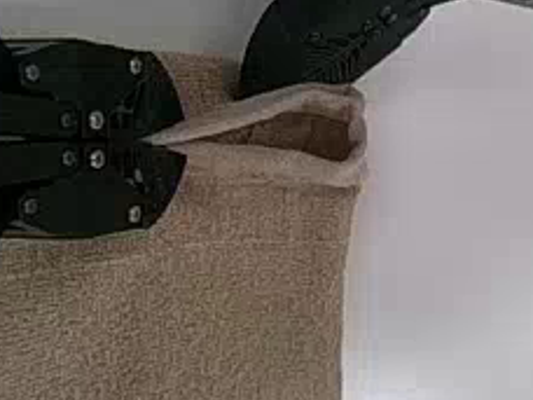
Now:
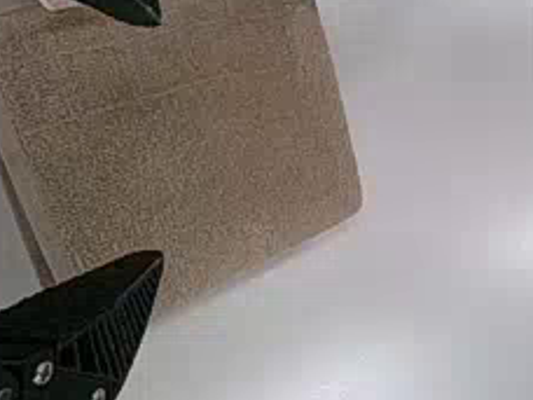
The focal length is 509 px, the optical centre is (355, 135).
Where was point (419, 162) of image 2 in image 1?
[459, 344]
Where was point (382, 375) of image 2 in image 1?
out of view
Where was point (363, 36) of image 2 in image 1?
[430, 181]
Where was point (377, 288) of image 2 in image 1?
out of view
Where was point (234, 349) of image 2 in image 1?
out of view
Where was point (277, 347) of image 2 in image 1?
out of view
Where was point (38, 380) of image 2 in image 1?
on the gripper
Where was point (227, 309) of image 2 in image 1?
out of view
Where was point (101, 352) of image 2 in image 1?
on the gripper
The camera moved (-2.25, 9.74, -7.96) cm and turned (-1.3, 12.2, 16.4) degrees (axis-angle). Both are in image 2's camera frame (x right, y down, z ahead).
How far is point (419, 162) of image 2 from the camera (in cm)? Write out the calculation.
Same point in image 1: (459, 344)
Lens distortion: small
With the camera's turn undone = (459, 344) rotated by (1.3, -12.2, -16.4) degrees = (401, 303)
Shift in y = 303 - 162 = 141 px
Pixels from centre = 303 - 135 = 168 px
Depth = (focal length · move down - pixels from centre · move ahead) / shift = (509 · 9.74 - 168 · (-7.96)) / 141 = (4957.66 - (-1337.28)) / 141 = 6294.94 / 141 = 44.6 cm
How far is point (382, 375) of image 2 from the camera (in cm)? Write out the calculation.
Same point in image 1: out of view, so can't triangulate
Depth by eye ≈ 39.3 cm
